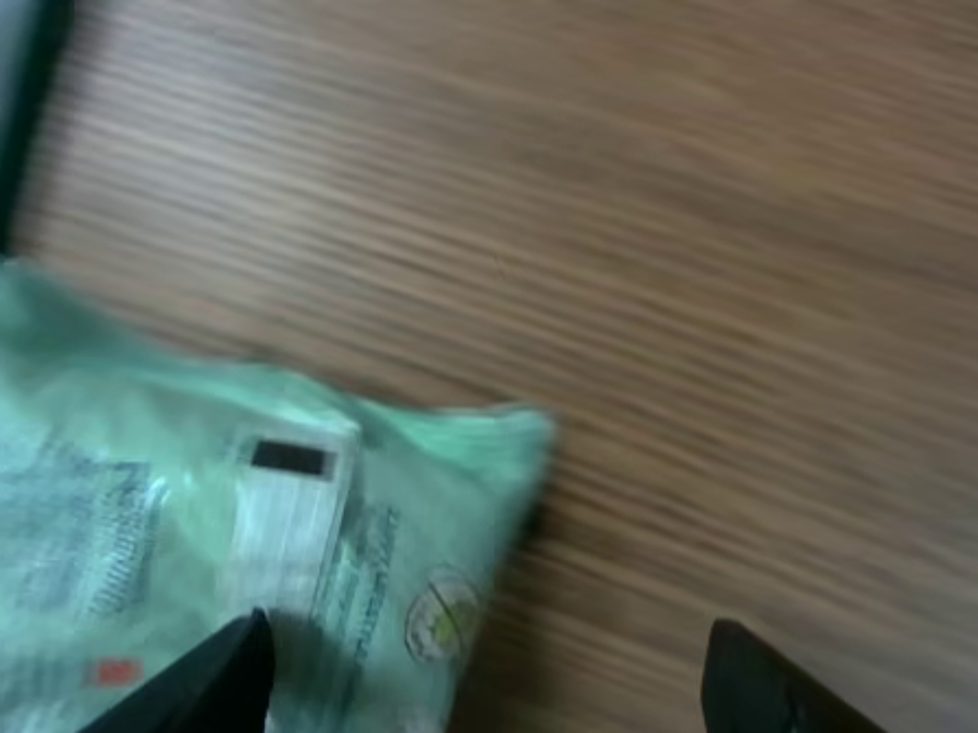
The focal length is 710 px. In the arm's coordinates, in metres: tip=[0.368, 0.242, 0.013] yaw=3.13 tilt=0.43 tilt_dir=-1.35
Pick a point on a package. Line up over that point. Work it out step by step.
Package: at (136, 526)
Spot straight below the gripper: (489, 640)
Gap right in the image: about -0.048 m
Gap up in the image: about 0.016 m
Image right, in the arm's axes = (cos(yaw), sin(yaw)) = (cos(3.13), sin(3.13)) = (-1.000, 0.012)
Image up, in the arm's axes = (-sin(yaw), cos(yaw)) = (-0.012, -1.000)
Move = gap right * image right + gap up * image up = -0.048 * (-1.000, 0.012) + 0.016 * (-0.012, -1.000) = (0.048, -0.017) m
New position = tip + move = (0.368, 0.242) + (0.048, -0.017) = (0.416, 0.225) m
Length of the move = sqrt(0.048^2 + (-0.017)^2) = 0.051 m
Lined up already (within 0.02 m)? 0.051 >= 0.02, so no
